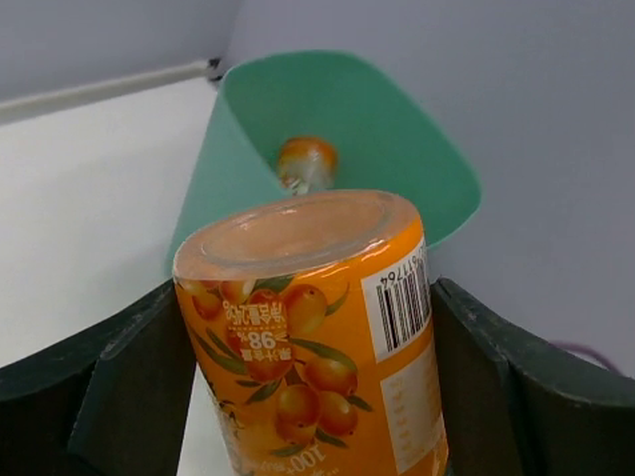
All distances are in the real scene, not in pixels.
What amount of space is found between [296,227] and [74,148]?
1.896 ft

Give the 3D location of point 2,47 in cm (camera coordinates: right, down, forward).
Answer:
(-33.5, -20.3, 55.8)

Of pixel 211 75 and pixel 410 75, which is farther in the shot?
pixel 211 75

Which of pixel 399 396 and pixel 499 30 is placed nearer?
pixel 399 396

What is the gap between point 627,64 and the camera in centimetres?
47.8

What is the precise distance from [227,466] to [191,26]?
1.873 ft

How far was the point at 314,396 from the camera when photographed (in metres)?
0.113

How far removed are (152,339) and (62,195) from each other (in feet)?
1.778

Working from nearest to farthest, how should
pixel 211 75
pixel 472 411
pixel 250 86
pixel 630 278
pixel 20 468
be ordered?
pixel 20 468 → pixel 472 411 → pixel 250 86 → pixel 630 278 → pixel 211 75

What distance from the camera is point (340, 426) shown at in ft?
0.377

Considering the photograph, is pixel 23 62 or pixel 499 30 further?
pixel 23 62

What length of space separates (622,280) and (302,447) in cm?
56.5

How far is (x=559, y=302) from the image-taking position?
62.5 cm

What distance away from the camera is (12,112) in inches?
24.69

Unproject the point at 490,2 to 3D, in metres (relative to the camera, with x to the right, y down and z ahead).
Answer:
(0.183, -0.250, 0.538)

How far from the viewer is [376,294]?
0.361 ft

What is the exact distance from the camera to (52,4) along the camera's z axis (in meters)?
0.557

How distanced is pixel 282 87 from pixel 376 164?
127 millimetres

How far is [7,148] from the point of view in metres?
0.591

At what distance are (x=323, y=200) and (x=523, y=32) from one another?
48.1 centimetres

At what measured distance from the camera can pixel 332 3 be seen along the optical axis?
0.662 metres

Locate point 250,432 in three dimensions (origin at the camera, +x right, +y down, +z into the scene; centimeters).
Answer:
(-1.5, 4.5, 12.2)

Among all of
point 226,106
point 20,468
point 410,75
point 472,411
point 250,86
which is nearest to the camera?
point 20,468
